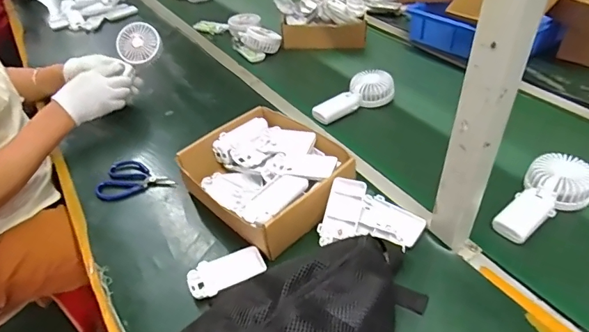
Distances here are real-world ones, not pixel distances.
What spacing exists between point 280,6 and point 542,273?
83.3 cm

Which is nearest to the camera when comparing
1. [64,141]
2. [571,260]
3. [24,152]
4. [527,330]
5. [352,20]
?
[527,330]

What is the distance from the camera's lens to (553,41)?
951mm

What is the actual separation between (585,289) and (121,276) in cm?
59.3

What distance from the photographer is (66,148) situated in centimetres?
79.1

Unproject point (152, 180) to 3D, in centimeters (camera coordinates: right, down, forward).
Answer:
(-23.6, 2.4, 69.8)

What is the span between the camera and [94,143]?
0.84m

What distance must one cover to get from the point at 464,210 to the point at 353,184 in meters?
0.14

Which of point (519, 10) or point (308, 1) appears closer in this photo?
point (519, 10)

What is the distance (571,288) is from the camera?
53.6cm

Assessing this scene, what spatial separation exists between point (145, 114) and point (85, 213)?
30.0 centimetres

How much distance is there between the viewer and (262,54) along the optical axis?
3.358 feet

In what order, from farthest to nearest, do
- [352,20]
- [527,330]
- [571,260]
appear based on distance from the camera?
1. [352,20]
2. [571,260]
3. [527,330]

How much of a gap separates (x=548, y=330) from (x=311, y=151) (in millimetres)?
366

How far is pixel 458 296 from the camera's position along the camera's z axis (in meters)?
0.50

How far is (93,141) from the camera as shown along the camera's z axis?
0.84 metres

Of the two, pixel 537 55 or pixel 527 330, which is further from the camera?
pixel 537 55

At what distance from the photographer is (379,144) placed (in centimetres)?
80.2

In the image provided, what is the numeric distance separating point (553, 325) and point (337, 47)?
0.76 metres

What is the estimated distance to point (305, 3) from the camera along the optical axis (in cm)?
107.0

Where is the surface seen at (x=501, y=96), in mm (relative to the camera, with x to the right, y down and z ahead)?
(201, -67, 409)

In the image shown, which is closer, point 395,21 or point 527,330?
point 527,330

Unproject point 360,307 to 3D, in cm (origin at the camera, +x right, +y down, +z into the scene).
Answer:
(6.9, 14.8, 44.4)
